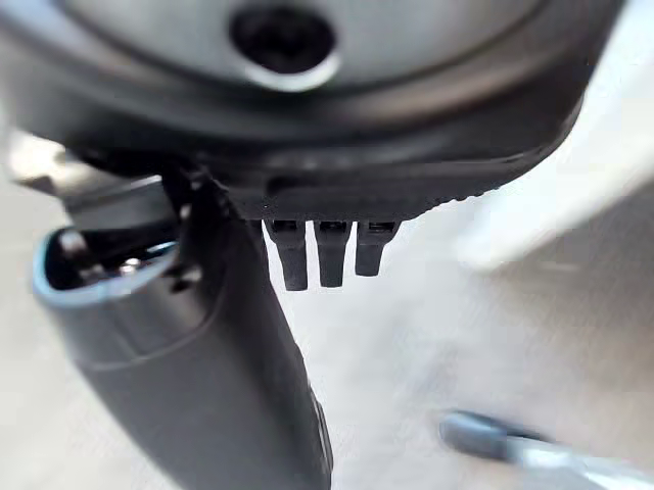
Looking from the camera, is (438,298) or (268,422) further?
(438,298)

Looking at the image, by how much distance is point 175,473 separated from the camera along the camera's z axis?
0.070 metres

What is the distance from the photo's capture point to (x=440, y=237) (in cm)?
52.0

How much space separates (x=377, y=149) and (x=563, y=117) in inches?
1.53

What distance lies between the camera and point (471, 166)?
69mm

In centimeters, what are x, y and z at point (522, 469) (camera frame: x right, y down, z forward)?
(29.7, 32.4, 46.4)

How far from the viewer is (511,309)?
1.612ft

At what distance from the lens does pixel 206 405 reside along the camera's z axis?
0.215 feet

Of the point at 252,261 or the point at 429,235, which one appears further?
the point at 429,235

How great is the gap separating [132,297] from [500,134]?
77mm

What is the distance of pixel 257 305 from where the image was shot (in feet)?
0.242

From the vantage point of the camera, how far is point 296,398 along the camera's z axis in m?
0.087

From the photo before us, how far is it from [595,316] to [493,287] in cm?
15.1

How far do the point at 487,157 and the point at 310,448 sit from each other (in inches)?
3.70

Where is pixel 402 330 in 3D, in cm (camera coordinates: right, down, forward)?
(12.7, 12.5, 51.5)

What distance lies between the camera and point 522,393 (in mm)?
475

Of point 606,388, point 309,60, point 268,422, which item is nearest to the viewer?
point 309,60

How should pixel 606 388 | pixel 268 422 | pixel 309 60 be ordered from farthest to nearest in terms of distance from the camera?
pixel 606 388 → pixel 268 422 → pixel 309 60

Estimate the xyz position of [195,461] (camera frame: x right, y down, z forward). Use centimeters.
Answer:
(-2.9, 4.6, 6.9)

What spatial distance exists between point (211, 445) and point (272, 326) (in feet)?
0.095

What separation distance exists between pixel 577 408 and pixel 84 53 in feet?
2.103

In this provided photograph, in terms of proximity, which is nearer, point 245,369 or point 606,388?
point 245,369

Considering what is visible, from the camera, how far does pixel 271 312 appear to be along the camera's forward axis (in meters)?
0.080
